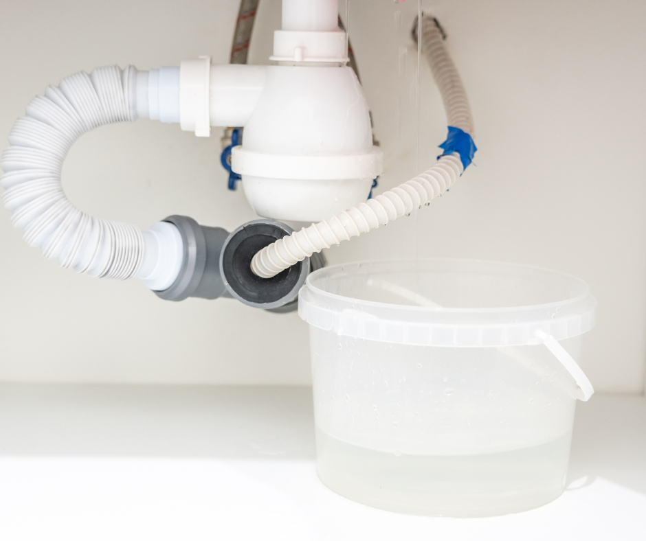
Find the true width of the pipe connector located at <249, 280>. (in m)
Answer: 0.064
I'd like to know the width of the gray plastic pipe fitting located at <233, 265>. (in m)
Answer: 0.055
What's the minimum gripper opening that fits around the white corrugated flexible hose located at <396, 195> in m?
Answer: 0.020
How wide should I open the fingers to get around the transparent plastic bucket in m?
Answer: 0.186
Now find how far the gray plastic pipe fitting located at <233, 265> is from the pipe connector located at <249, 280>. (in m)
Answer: 0.017
